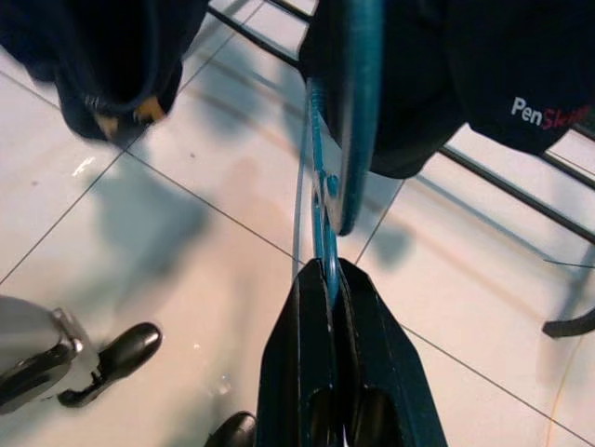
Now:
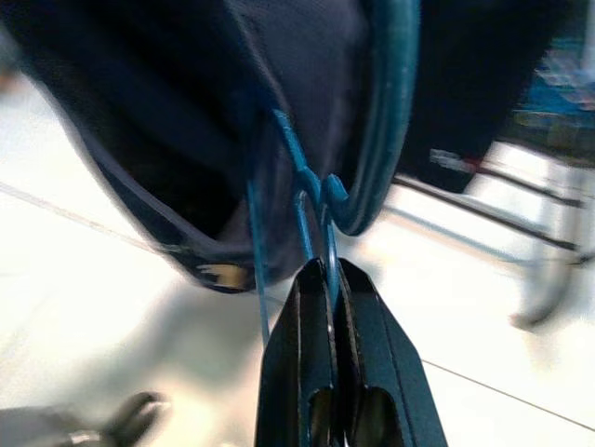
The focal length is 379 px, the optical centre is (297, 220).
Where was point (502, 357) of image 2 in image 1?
[522, 360]
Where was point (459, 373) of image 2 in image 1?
[473, 368]
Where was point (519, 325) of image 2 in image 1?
[547, 332]
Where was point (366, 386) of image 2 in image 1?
on the gripper
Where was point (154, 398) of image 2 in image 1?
[156, 332]
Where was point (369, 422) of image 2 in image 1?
on the gripper
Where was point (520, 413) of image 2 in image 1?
[530, 420]
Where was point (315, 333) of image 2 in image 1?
on the gripper
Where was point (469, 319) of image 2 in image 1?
[494, 315]
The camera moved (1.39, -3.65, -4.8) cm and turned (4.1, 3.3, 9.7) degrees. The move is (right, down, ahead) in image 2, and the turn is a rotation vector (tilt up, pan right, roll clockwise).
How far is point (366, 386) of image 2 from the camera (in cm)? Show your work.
Same point in image 1: it moves with the camera, so can't triangulate
Estimated depth ~ 6.6 cm
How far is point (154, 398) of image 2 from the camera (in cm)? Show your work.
Same point in image 1: (156, 332)
Lens distortion: small
With the camera's turn undone = (156, 332) rotated by (-4.1, -3.3, -9.7) degrees = (151, 390)
Parallax in y = 390 - 398 = -8 px, too small to triangulate
Estimated depth ~ 76.2 cm
